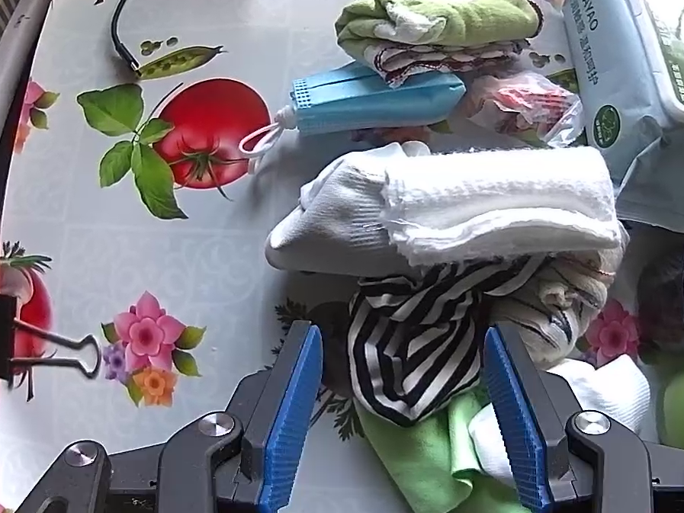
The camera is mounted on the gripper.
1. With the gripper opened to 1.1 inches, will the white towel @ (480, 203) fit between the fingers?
No
